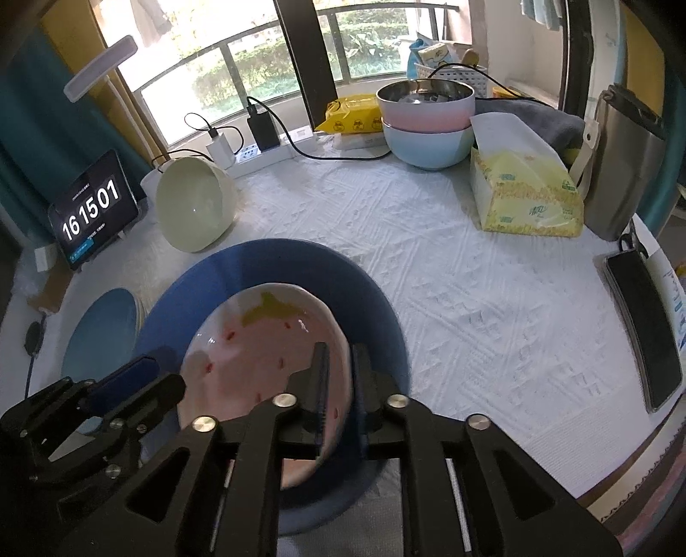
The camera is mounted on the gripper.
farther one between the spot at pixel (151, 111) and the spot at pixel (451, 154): spot at pixel (151, 111)
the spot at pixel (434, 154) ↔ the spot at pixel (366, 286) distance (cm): 21.7
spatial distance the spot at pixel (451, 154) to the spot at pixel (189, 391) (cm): 33.4
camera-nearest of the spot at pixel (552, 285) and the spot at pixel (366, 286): spot at pixel (366, 286)
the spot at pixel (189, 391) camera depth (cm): 14.2
